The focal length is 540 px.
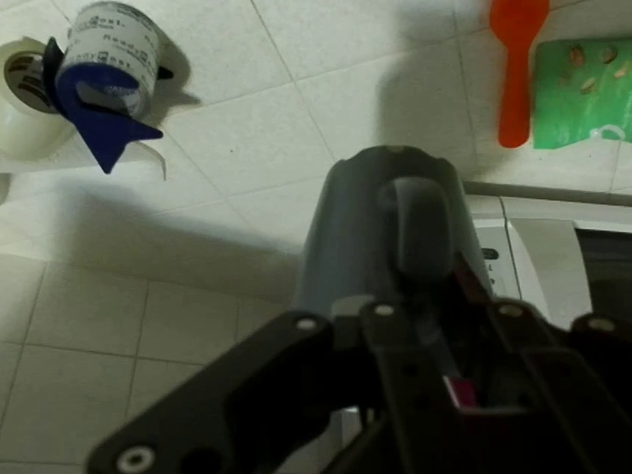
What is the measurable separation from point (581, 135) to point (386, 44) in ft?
0.48

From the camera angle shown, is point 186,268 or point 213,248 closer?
point 213,248

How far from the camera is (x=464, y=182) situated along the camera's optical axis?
46.6 centimetres

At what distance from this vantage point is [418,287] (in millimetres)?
154

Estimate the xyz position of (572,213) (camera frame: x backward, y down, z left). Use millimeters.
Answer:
(-444, -19, -211)

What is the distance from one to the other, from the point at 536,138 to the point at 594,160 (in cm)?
8.7

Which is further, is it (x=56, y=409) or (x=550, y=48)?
(x=56, y=409)

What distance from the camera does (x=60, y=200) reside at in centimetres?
48.7

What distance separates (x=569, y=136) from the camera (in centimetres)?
37.1

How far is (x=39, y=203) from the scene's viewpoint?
48.9 centimetres

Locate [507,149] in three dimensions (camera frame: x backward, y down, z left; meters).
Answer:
(-0.430, -0.070, -0.152)

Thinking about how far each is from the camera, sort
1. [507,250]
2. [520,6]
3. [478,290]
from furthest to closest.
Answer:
[507,250] → [520,6] → [478,290]

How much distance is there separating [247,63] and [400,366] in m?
0.29

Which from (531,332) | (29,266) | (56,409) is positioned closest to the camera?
(531,332)

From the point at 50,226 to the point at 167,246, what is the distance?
0.366ft

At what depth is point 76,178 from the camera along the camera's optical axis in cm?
45.7

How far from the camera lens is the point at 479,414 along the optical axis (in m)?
0.10

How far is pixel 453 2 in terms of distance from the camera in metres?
0.31

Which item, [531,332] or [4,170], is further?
[4,170]

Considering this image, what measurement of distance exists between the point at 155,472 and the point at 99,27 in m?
0.28

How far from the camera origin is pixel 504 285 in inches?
15.94

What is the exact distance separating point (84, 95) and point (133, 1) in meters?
0.06

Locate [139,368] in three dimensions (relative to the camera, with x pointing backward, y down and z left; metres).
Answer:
(-0.573, 0.139, 0.187)
